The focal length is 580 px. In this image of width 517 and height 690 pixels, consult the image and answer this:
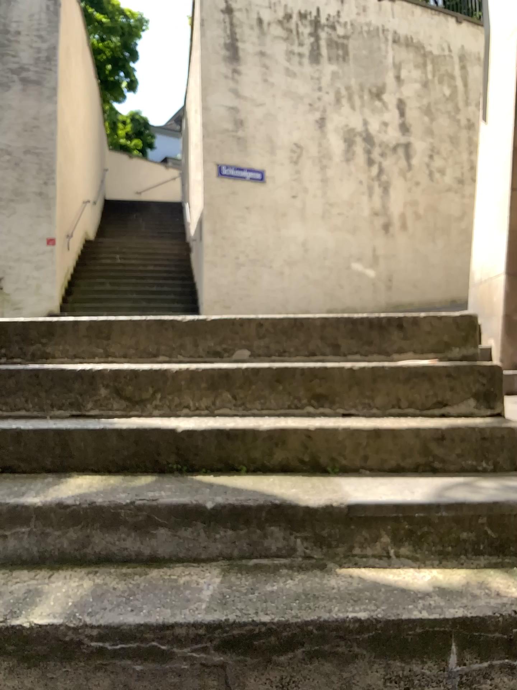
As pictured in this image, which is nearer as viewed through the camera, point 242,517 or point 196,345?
point 242,517

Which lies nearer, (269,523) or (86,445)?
(269,523)

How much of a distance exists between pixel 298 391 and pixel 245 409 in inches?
7.9

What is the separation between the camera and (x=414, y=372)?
6.66 feet

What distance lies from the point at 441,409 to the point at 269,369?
0.61 m

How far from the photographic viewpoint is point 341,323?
230 centimetres

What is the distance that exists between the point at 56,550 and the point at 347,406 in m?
1.04

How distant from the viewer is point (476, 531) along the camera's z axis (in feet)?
4.88

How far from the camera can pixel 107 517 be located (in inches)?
58.5

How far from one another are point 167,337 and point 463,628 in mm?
1507

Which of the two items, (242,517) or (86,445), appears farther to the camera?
(86,445)

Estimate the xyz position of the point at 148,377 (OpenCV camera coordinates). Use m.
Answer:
(-0.40, 0.12, 2.07)

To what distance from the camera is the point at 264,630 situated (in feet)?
3.91

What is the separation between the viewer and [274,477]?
1.71m

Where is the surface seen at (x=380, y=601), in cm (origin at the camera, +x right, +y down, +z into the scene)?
(26, 55, 125)

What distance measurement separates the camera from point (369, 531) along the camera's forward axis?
1.49m

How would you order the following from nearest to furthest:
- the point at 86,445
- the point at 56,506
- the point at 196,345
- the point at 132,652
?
the point at 132,652 < the point at 56,506 < the point at 86,445 < the point at 196,345

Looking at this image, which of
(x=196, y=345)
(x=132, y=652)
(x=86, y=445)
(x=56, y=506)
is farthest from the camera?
(x=196, y=345)

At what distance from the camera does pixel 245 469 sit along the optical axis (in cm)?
178

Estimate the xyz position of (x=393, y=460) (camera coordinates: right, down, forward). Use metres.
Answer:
(0.40, 0.36, 1.75)

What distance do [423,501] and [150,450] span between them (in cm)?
81

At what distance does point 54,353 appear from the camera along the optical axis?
2.32m

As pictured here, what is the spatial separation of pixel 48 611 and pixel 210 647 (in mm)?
354
